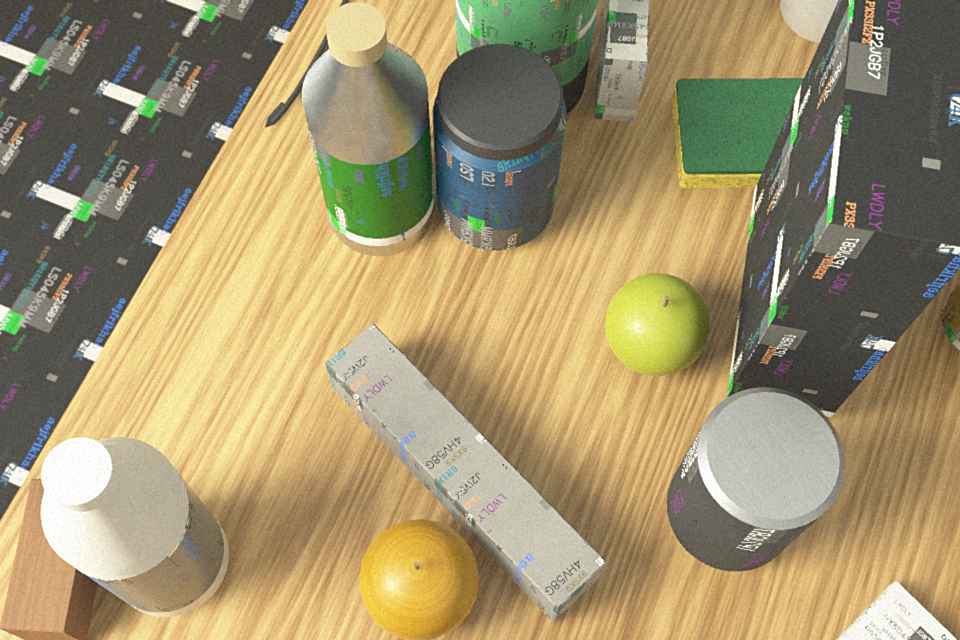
> please estimate depth for point (0, 511)
Measure in cm. Format: JSON
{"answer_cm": 152.1}
> Quick one: depth of the can @ (754, 479), in cm? Format: JSON
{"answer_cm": 58.9}
> Of the box @ (465, 472) and the bottle @ (132, 524), which sits deeper in the scene? Format: JSON
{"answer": "box"}
> What's the z-distance of point (463, 513) from the camera, in cm? Format: JSON
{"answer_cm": 65.8}
> If I'm looking through this camera, how far away is point (505, 59), in cm? Format: JSON
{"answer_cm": 67.0}
> Depth to point (416, 509), please. Measure in cm. Format: JSON
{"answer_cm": 69.3}
> Less than 100cm between the lens and point (481, 502)? Format: JSON
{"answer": true}
> Tell me the distance from the viewpoint to point (408, 130). Measure in cm. Format: JSON
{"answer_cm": 64.1}
